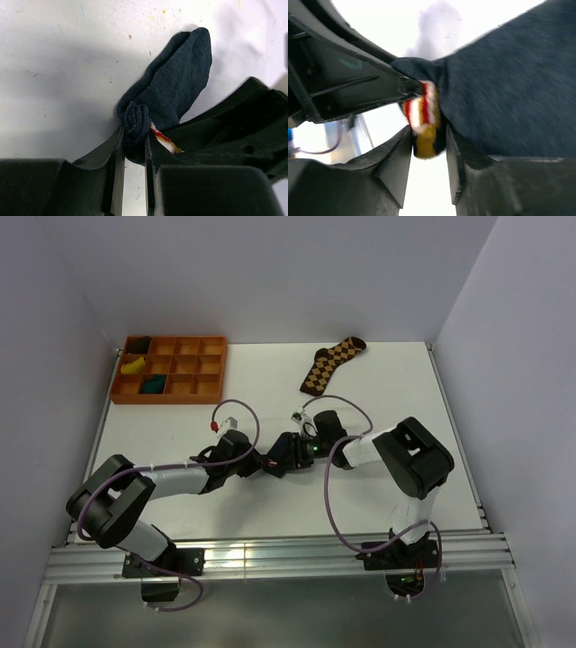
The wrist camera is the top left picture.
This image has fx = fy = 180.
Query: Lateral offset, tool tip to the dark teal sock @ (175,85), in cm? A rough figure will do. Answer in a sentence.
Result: The left/right gap between the gripper fingers and the dark teal sock @ (175,85) measures 4 centimeters to the right.
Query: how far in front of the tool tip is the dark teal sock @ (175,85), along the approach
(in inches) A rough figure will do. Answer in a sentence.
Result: In the pointing direction, the distance still to close between the jaws and the dark teal sock @ (175,85) is 2 inches.
